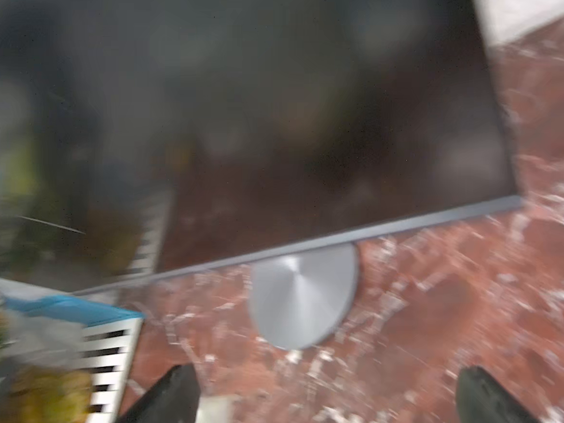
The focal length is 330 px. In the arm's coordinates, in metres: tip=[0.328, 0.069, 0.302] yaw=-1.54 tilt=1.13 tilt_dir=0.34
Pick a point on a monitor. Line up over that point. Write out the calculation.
Monitor: pixel (223, 77)
Going straight down, the gripper lands at: (501, 409)
Offset right in the picture ≈ -0.031 m
Offset up in the picture ≈ 0.109 m
Picture right, in the arm's axes = (cos(yaw), sin(yaw)) = (cos(-1.54), sin(-1.54)) = (0.031, -1.000)
Picture up, in the arm's axes = (-sin(yaw), cos(yaw)) = (1.000, 0.031)
Move = offset right × picture right + offset up × picture up = -0.031 × (0.031, -1.000) + 0.109 × (1.000, 0.031) = (0.108, 0.034) m
Target = tip + move = (0.328, 0.069) + (0.108, 0.034) = (0.436, 0.103) m
Length of the move = √(0.108² + 0.034²) = 0.113 m
Lined up before moving (within 0.02 m)? 0.113 ≥ 0.02, so no
